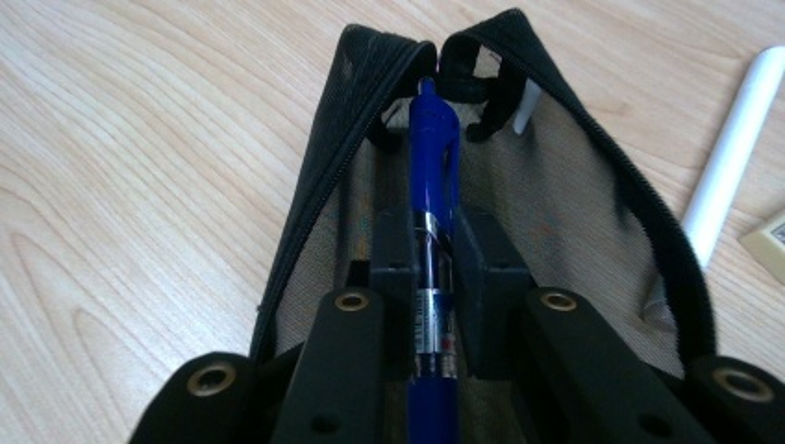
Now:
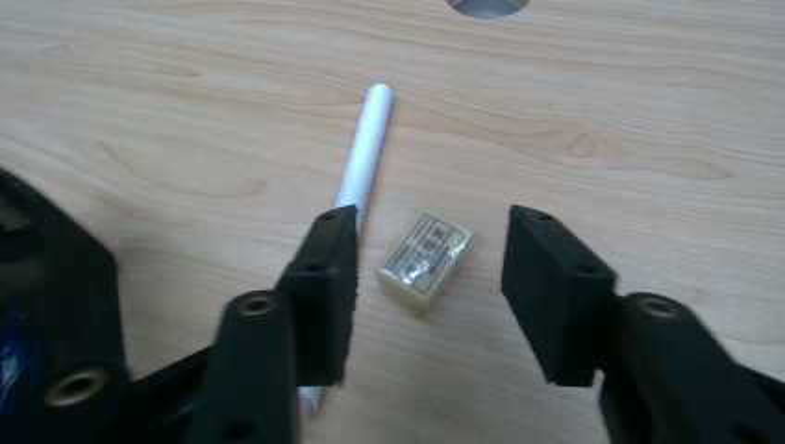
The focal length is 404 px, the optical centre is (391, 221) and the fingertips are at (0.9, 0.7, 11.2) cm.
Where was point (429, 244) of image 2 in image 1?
out of view
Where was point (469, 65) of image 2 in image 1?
out of view
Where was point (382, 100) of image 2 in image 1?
[781, 68]
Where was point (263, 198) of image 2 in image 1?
[625, 121]
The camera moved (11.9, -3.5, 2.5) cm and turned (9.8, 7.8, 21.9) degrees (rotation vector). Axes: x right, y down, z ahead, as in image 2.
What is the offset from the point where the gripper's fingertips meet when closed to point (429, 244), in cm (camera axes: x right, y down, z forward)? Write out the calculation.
Same point in image 1: out of view, so can't triangulate
Depth by eye ~ 14.5 cm
Right of the camera = (x - centre x) * depth / focal length = (429 - 391) * 14.5 / 404 = 1.4 cm
Down from the camera = (y - centre y) * depth / focal length = (244 - 221) * 14.5 / 404 = 0.8 cm
From the fingertips = (right, down, depth) - fingertips = (1.4, 0.8, 14.5) - (0.9, 0.7, 11.2) = (0.5, 0.1, 3.3) cm
Between the fingers? no
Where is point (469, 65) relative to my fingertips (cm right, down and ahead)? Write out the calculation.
Same point in image 1: out of view, so can't triangulate
Depth by eye ~ 20.9 cm
Right of the camera = (x - centre x) * depth / focal length = (469 - 391) * 20.9 / 404 = 4.0 cm
Down from the camera = (y - centre y) * depth / focal length = (65 - 221) * 20.9 / 404 = -8.1 cm
From the fingertips = (right, down, depth) - fingertips = (4.0, -8.1, 20.9) - (0.9, 0.7, 11.2) = (3.1, -8.8, 9.7) cm
Between the fingers? no
